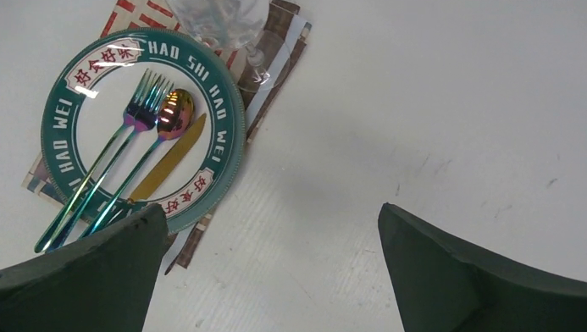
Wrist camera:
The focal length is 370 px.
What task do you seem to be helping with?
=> Setting a table
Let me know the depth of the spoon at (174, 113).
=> Looks like 35.5 centimeters.
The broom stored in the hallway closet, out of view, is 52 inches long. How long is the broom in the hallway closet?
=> The broom is 52 inches long.
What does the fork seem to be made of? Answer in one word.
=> Metal
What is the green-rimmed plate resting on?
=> A patterned cloth or placemat
